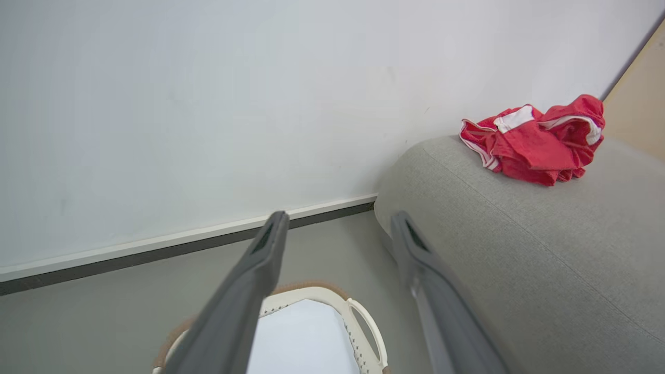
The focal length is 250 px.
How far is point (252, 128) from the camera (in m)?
0.496
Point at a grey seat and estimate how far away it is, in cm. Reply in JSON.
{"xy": [553, 250], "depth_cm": 37.0}
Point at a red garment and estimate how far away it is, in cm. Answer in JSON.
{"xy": [536, 146], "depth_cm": 43.0}
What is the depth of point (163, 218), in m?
0.527
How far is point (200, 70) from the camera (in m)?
0.395
